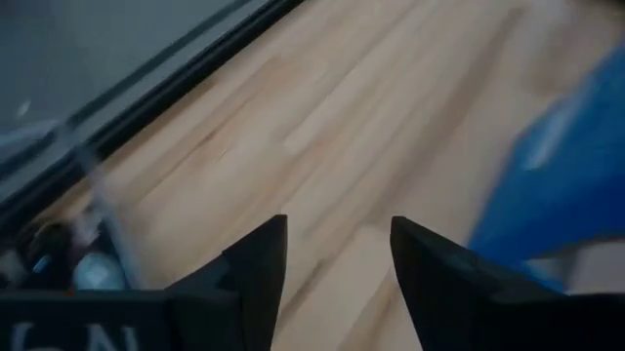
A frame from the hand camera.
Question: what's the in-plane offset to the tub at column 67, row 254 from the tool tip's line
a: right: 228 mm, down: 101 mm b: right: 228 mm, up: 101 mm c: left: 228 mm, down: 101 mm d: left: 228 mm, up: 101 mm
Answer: c

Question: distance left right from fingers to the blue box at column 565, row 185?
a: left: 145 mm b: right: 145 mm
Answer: b

